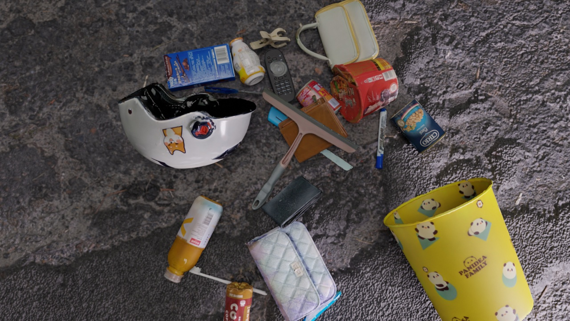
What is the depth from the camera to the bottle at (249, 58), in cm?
95.5
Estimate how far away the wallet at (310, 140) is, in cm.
92.0
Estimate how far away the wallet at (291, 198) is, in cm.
90.7
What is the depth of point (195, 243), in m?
0.85
